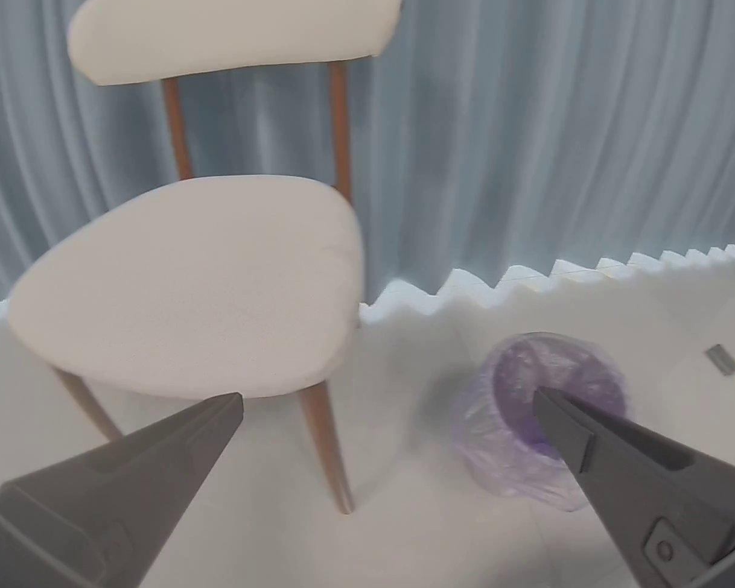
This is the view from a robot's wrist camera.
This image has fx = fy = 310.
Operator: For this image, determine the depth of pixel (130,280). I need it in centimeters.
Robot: 26.3
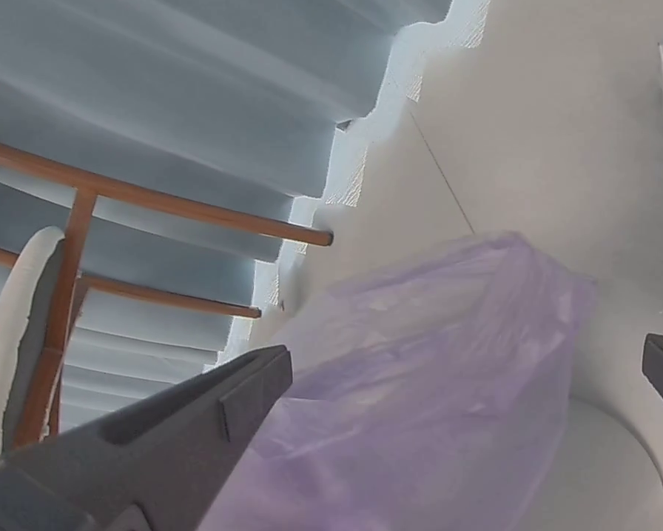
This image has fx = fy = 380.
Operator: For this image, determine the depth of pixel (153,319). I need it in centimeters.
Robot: 93.8
